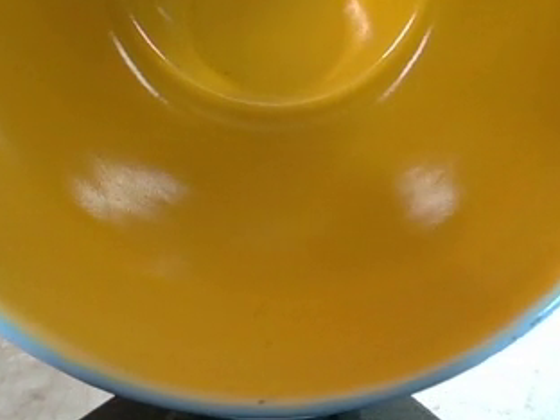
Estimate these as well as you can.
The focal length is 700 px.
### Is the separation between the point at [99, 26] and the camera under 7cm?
No.

